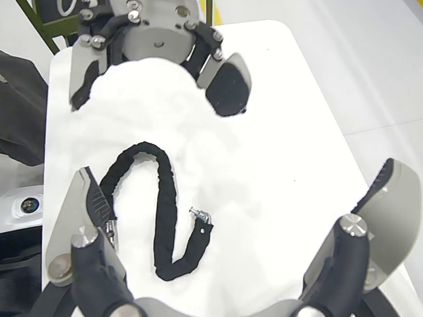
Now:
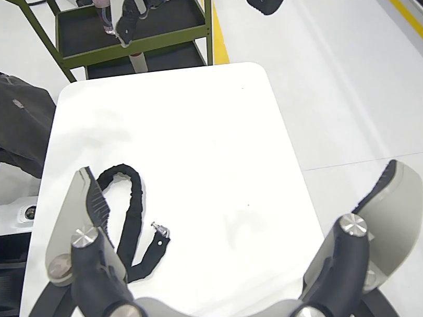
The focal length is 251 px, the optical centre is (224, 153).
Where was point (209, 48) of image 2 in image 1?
[209, 9]
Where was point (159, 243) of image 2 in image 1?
[202, 231]
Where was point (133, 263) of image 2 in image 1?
[174, 255]
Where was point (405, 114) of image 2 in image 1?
[407, 80]
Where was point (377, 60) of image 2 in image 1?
[376, 25]
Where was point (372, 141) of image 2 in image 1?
[377, 109]
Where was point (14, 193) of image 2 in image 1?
[1, 185]
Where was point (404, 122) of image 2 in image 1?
[406, 89]
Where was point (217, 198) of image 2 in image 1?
[259, 175]
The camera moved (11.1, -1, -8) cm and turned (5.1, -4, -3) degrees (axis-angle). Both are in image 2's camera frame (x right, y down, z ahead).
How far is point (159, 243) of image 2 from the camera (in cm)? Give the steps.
Same point in image 1: (202, 231)
Lens distortion: small
Without the rotation = (202, 231) rotated by (-5.1, 4, 3) degrees = (214, 255)
Parallax in x = 214 - 159 = 55 px
Pixels from centre = 214 - 224 = -10 px
Depth = (focal length * move right - pixels from centre * move ahead) / parallax = (251 * 11.1 - (-10) * (-8)) / 55 = (2786.1 - 80) / 55 = 2706.1 / 55 = 49.2 cm
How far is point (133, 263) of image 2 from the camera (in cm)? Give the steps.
Same point in image 1: (174, 255)
Lens distortion: small
Without the rotation = (174, 255) rotated by (-5.1, 4, 3) degrees = (184, 278)
Parallax in x = 184 - 133 = 51 px
Pixels from centre = 184 - 224 = -40 px
Depth = (focal length * move right - pixels from centre * move ahead) / parallax = (251 * 11.1 - (-40) * (-8)) / 51 = (2786.1 - 320) / 51 = 2466.1 / 51 = 48.4 cm
